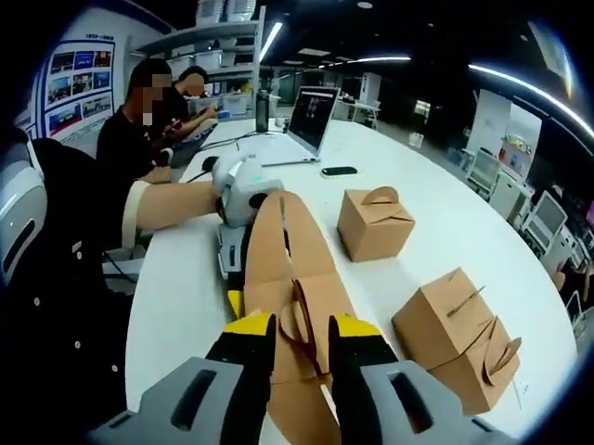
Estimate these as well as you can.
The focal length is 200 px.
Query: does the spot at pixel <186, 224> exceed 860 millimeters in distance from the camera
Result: no
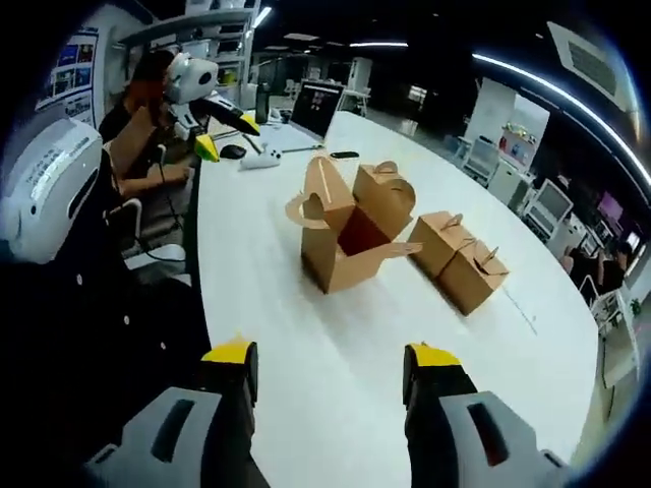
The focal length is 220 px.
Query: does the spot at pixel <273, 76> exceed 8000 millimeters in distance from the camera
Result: no
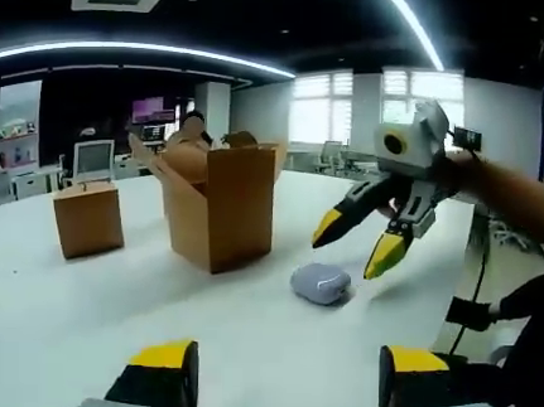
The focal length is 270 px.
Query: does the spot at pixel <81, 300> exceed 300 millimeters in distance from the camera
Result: no
